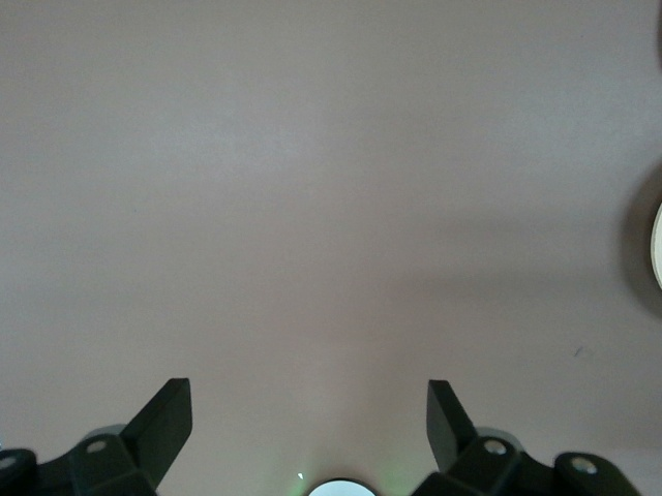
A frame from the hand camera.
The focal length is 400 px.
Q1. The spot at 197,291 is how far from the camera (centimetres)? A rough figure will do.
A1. 67 centimeters

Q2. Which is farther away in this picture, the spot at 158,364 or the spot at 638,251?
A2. the spot at 158,364

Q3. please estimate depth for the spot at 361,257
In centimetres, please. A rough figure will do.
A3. 63 centimeters

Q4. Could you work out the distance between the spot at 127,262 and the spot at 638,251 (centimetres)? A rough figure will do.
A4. 81 centimeters

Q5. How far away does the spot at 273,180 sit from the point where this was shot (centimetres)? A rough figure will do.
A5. 62 centimeters

